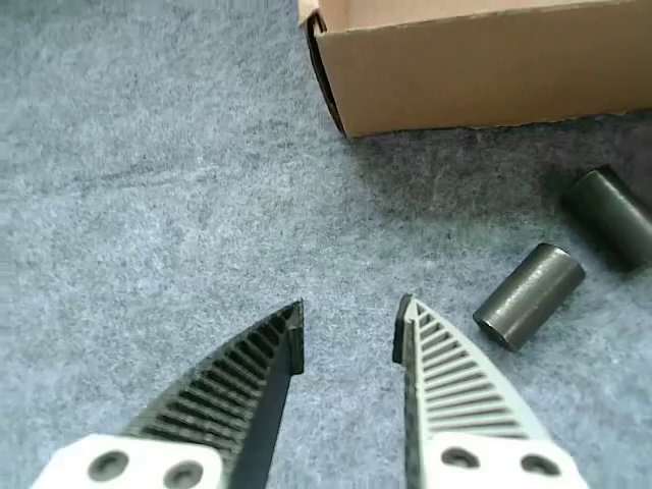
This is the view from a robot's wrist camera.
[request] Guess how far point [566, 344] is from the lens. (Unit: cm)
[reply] Around 14.3 centimeters.
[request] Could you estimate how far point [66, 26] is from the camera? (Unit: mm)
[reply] 211 millimeters.
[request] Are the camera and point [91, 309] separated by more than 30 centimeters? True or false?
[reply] False
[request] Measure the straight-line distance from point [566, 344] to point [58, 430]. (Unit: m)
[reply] Close to 0.172 meters.
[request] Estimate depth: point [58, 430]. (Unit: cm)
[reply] 16.2 centimeters.
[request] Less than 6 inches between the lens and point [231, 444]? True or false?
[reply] True
